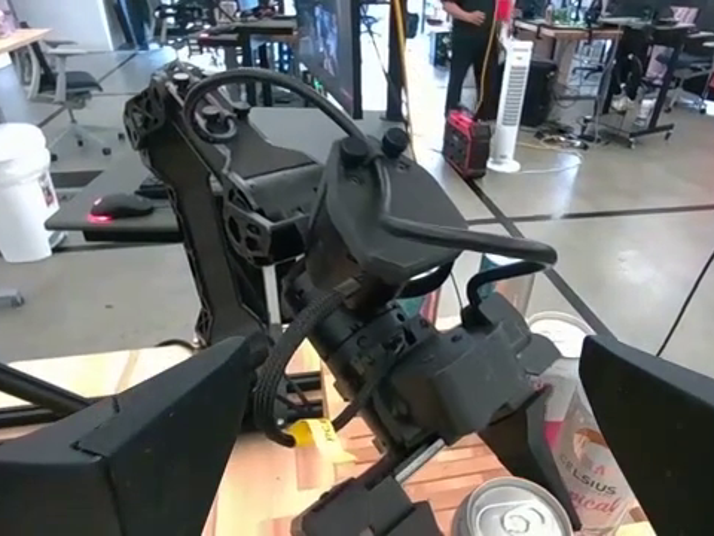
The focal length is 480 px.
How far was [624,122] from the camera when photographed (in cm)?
434.8

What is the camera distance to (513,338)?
227 millimetres

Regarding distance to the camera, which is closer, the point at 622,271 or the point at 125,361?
the point at 125,361

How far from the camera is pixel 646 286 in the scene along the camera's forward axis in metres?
2.362

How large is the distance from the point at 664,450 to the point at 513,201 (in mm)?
3290

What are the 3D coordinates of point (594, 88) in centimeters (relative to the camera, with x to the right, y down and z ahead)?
(244.3, -184.4, 484.6)

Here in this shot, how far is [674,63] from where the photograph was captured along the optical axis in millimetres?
4204

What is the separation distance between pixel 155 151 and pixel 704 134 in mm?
5404

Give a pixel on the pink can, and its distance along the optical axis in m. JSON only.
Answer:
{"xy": [580, 432], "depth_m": 0.284}

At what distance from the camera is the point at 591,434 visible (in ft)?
0.907

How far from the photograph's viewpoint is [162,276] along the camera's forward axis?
94.77 inches

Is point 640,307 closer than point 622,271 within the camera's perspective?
Yes

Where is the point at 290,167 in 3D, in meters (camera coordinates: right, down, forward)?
(-0.044, -0.067, 0.326)

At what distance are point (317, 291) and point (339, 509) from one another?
110 millimetres

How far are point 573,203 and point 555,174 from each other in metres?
0.490

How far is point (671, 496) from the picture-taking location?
78 millimetres

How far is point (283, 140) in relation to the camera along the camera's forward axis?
1176 mm

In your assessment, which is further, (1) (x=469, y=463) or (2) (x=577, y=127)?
(2) (x=577, y=127)
